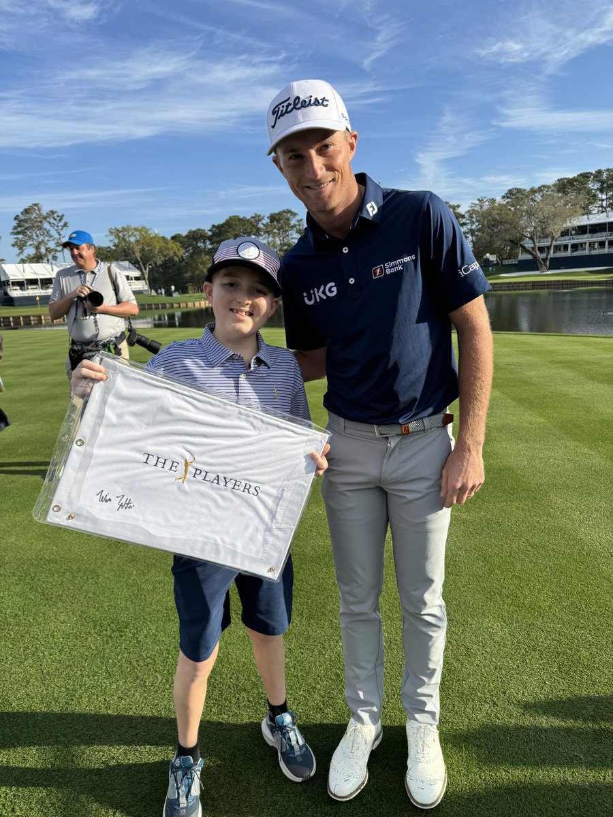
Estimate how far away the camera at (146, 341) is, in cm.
480.9
